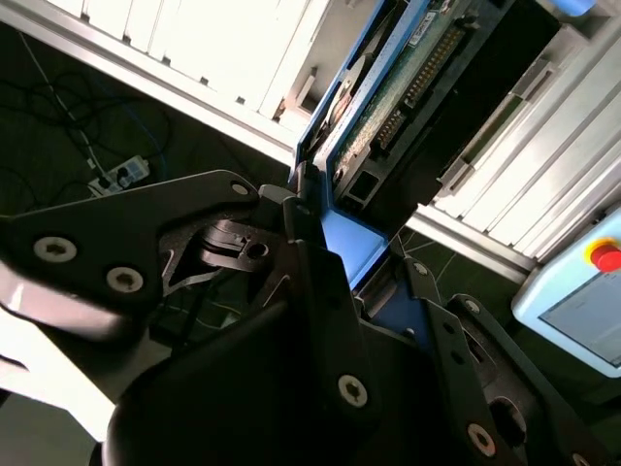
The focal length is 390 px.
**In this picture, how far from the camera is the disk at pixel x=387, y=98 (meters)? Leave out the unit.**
0.128

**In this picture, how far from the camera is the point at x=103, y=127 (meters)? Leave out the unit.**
1.255

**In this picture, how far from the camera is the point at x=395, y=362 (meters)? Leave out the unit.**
0.085

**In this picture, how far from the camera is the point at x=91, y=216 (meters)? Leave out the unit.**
0.076

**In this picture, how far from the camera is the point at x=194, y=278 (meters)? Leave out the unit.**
0.105

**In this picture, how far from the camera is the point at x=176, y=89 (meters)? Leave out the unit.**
0.390

